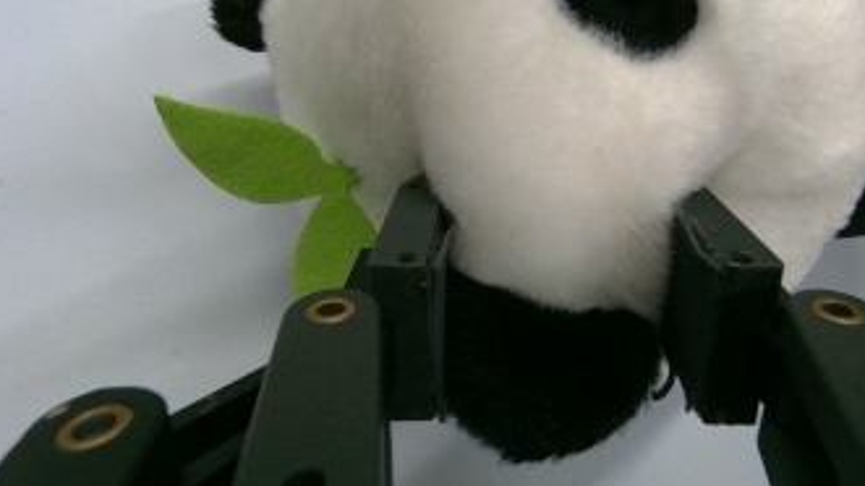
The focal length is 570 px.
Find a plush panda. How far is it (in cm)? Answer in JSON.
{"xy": [586, 43], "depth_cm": 8.1}
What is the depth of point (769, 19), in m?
0.082
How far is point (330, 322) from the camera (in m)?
0.066
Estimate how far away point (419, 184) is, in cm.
9.5
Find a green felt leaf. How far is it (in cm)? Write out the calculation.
Pixel: (338, 233)
Edges: (296, 293), (356, 205)
Size in pixels = √((356 − 296)² + (293 − 205)²) = 107 px
True size ≈ 2.4 cm
Distance = focal length × true size ÷ size in pixels = 570 × 2.4 ÷ 107 = 12.8 cm
